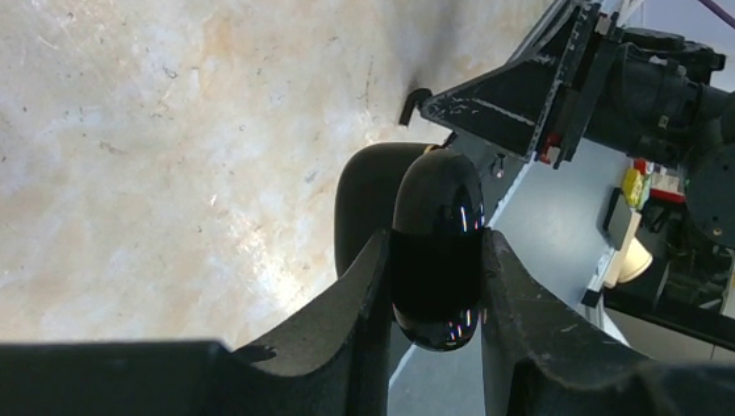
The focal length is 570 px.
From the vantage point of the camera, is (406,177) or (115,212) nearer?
(406,177)

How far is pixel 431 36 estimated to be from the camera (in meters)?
0.388

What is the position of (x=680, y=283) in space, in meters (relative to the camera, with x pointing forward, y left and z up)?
(5.144, -2.995, -0.733)

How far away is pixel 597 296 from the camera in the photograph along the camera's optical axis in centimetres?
87.0

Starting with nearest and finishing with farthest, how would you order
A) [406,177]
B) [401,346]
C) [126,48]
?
[406,177], [126,48], [401,346]

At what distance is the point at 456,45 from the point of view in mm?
415

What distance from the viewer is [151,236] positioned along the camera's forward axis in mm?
265

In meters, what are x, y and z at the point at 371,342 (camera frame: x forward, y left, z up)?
(0.092, -0.001, -0.021)

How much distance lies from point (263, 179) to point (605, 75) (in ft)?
0.655

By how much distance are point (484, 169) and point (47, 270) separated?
1.133 feet

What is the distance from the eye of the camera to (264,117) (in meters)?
0.295

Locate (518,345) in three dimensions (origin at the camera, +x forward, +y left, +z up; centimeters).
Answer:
(7.8, -2.1, -1.9)

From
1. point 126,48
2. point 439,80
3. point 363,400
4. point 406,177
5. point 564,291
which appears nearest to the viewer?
point 363,400

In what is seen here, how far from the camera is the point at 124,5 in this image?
226mm

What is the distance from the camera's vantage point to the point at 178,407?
0.035m

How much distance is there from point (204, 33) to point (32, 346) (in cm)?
23.8

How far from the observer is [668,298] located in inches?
181.06

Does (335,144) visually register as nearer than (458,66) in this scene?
Yes

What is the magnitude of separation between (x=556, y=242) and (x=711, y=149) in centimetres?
46.6

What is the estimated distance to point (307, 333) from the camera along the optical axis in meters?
0.086

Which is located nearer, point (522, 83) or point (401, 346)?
point (522, 83)

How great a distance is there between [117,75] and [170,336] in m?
0.126

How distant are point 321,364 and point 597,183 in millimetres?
801
